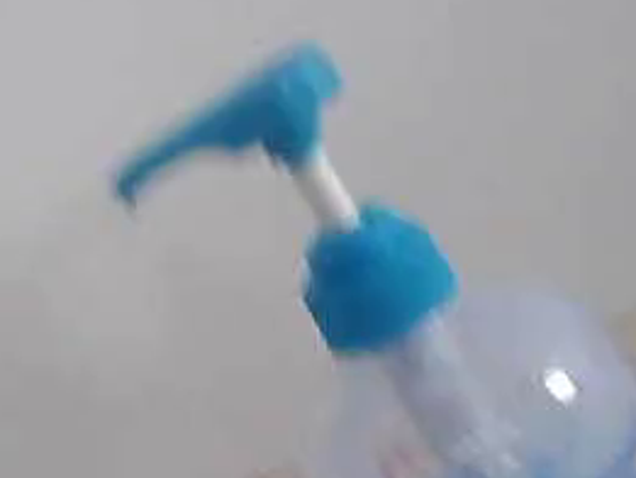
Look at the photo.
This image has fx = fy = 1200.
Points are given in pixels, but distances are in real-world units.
A straight line from the point at (632, 103) to the point at (422, 98) would be 0.10 m long.
The camera is separated from the point at (422, 98) by 0.64 m.
Relative to the camera, the point at (81, 371) sits at a depth of 0.68 m.
The distance between the lens and the point at (632, 103) is 0.63 m.
